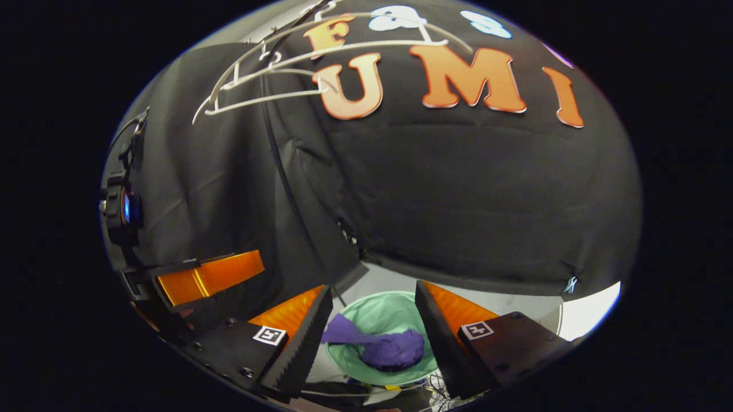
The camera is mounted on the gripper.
deeper of the point at (438,233) and the point at (355,254) - The point at (355,254).
sensor-to-point at (255,207) distance - 905 millimetres.
the point at (382,177) camera distance - 805 millimetres.
